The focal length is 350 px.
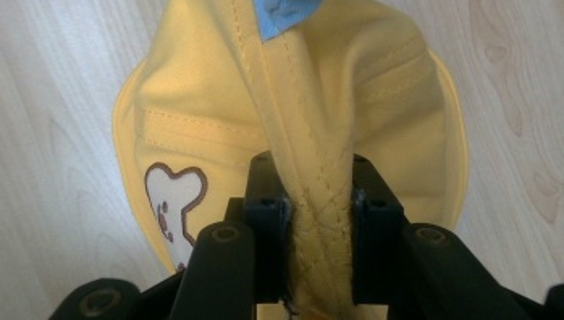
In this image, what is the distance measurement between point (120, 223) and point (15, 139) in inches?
3.21

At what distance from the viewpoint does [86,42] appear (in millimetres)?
211

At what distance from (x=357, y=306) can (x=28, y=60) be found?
23.2 centimetres

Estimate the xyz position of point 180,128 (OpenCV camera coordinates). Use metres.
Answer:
(-0.038, -0.012, 0.131)

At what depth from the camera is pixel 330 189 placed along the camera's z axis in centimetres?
8.4

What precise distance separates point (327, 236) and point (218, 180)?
0.052 m

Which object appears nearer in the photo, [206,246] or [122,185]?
[206,246]

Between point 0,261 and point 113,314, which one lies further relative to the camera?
point 0,261

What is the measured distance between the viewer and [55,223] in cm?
21.7

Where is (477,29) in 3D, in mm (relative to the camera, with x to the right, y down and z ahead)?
(129, -86, 235)

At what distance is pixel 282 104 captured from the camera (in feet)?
0.273

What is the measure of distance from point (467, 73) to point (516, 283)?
153mm

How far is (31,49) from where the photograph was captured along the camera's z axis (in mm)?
208

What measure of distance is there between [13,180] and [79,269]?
69 millimetres

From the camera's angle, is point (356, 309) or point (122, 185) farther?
point (122, 185)

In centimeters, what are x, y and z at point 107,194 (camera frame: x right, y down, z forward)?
(-11.1, 2.2, 21.9)

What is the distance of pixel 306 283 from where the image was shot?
86 mm

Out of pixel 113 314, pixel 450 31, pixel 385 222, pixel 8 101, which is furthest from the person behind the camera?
pixel 450 31

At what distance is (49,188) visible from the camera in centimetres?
21.5

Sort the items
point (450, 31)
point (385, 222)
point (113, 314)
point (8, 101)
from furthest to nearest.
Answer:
point (450, 31), point (8, 101), point (385, 222), point (113, 314)

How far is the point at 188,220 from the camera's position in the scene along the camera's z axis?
0.415ft

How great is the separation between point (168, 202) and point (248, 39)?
0.077m

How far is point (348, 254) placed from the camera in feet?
0.277
